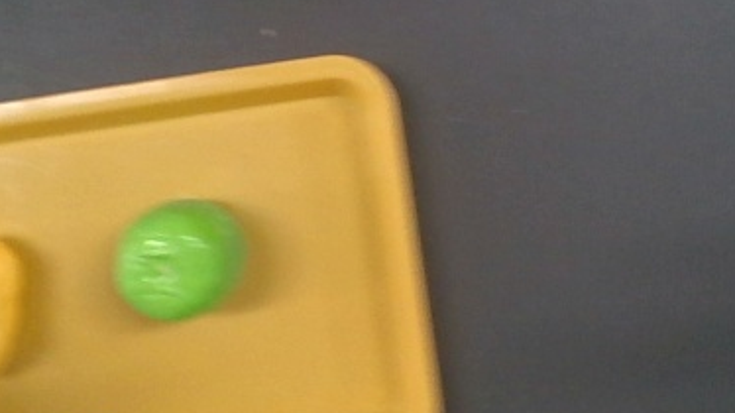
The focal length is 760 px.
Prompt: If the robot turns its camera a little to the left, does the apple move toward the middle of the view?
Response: Yes

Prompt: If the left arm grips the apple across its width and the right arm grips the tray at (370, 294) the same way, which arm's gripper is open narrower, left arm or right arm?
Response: Left arm

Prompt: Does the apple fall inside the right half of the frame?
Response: No

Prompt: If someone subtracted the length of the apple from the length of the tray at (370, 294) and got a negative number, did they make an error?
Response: Yes

